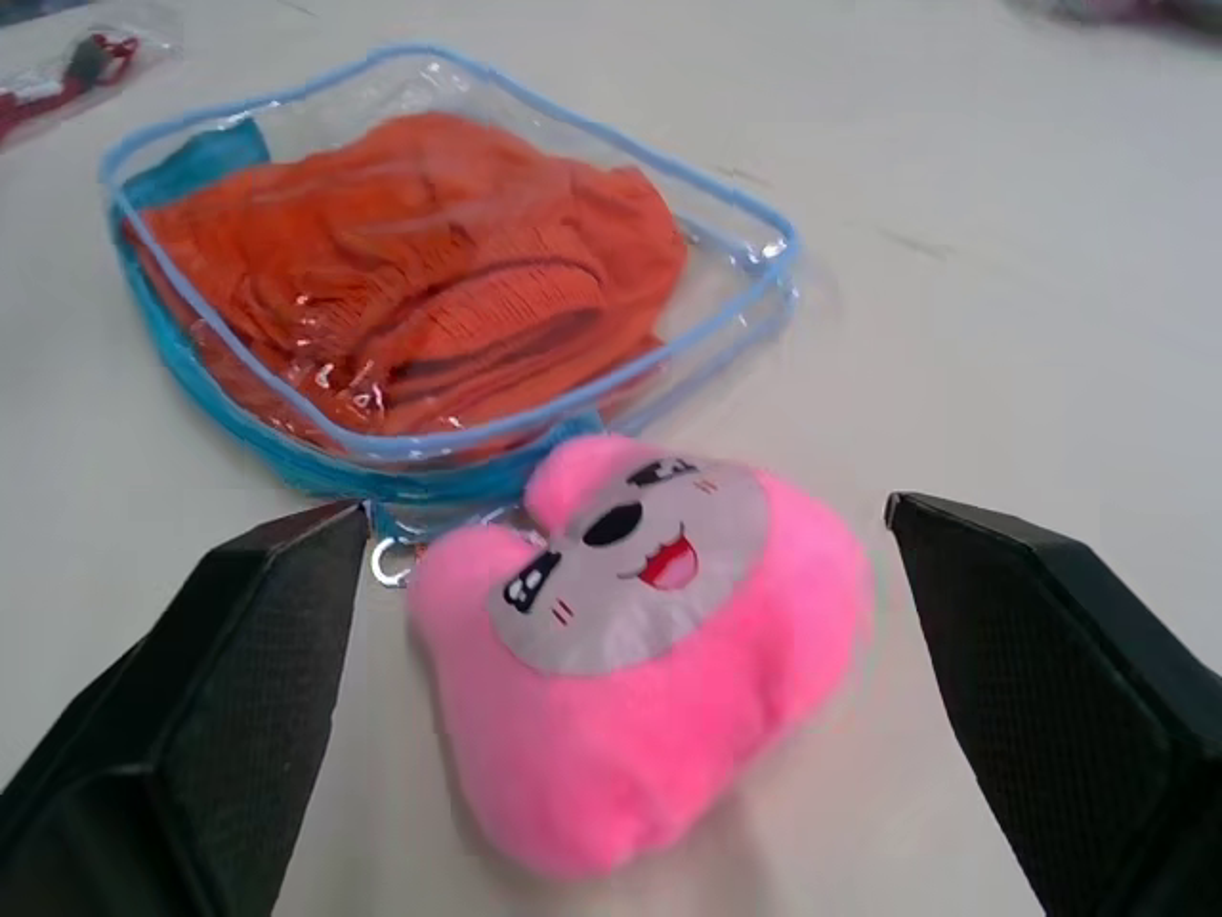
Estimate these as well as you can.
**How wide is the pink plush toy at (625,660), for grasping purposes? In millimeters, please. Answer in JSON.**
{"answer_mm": 91}

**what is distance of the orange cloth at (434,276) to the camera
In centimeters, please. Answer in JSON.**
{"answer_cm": 26.0}

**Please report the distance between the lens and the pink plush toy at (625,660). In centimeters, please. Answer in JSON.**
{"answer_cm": 13.6}

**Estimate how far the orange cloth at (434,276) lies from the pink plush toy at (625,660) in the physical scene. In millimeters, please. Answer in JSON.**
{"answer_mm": 171}

